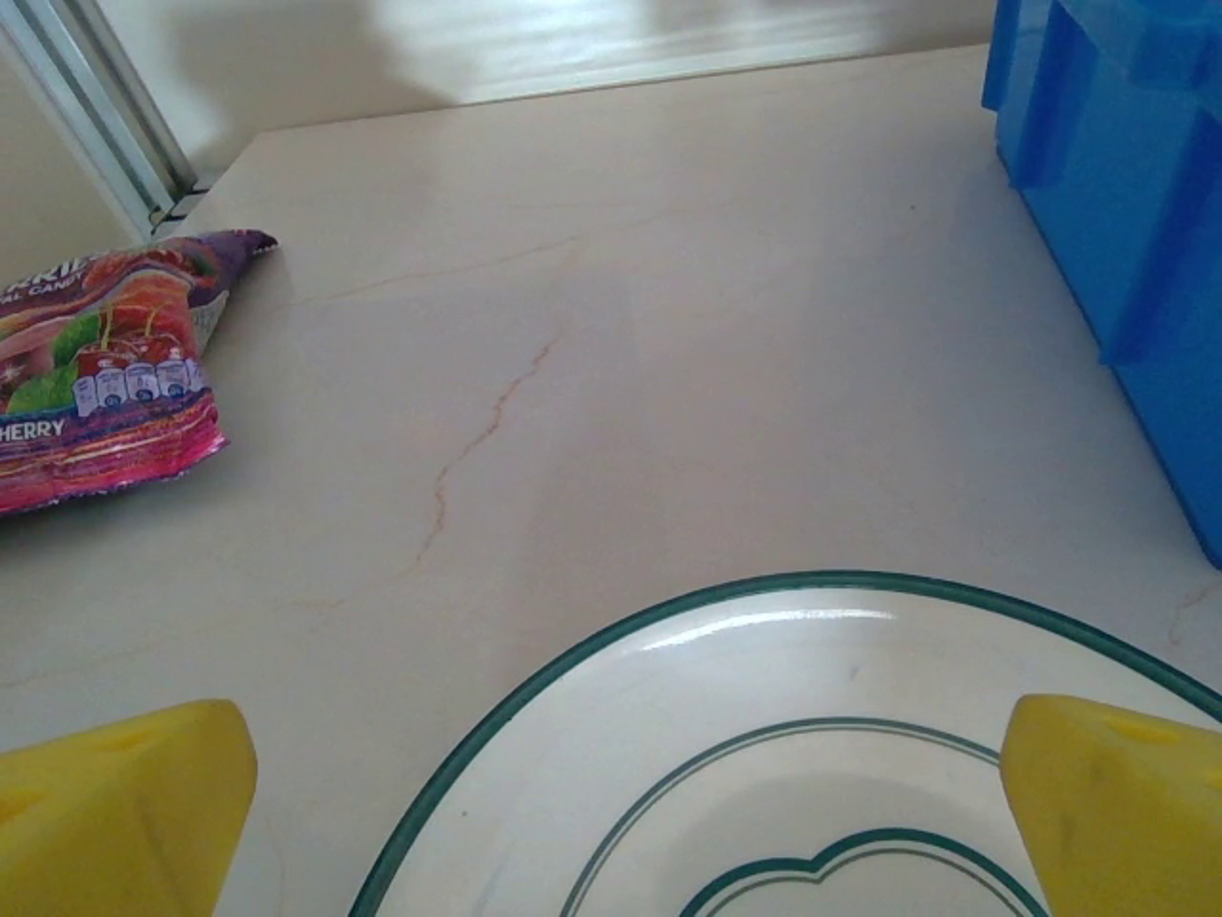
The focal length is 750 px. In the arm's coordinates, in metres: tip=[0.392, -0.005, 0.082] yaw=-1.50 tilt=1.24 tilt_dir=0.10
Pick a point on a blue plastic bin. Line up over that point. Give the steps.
Blue plastic bin: pixel (1127, 211)
Where the gripper would land: (665, 885)
Gap right in the image ≈ 0.129 m
Gap up in the image ≈ 0.135 m
Image right, in the arm's axes = (cos(yaw), sin(yaw)) = (cos(-1.50), sin(-1.50)) = (0.071, -0.997)
Image up, in the arm's axes = (-sin(yaw), cos(yaw)) = (0.997, 0.071)
Move = gap right × image right + gap up × image up = 0.129 × (0.071, -0.997) + 0.135 × (0.997, 0.071) = (0.144, -0.119) m
Target = tip + move = (0.392, -0.005) + (0.144, -0.119) = (0.536, -0.124) m
Length of the move = √(0.144² + (-0.119)²) = 0.187 m
Already lined up (within 0.02 m)? 0.187 ≥ 0.02, so no
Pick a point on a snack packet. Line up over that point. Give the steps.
Snack packet: pixel (105, 363)
Where the gripper would land: (665, 885)
Gap right in the image ≈ -0.156 m
Gap up in the image ≈ 0.134 m
Image right, in the arm's axes = (cos(yaw), sin(yaw)) = (cos(-1.50), sin(-1.50)) = (0.071, -0.997)
Image up, in the arm's axes = (-sin(yaw), cos(yaw)) = (0.997, 0.071)
Move = gap right × image right + gap up × image up = -0.156 × (0.071, -0.997) + 0.134 × (0.997, 0.071) = (0.123, 0.165) m
Target = tip + move = (0.392, -0.005) + (0.123, 0.165) = (0.515, 0.160) m
Length of the move = √(0.123² + 0.165²) = 0.206 m
Already lined up (within 0.02 m)? 0.206 ≥ 0.02, so no
